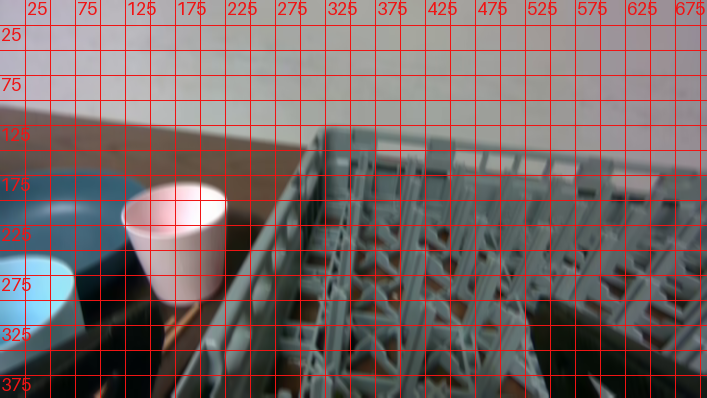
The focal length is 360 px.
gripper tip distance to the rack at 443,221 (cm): 36.7
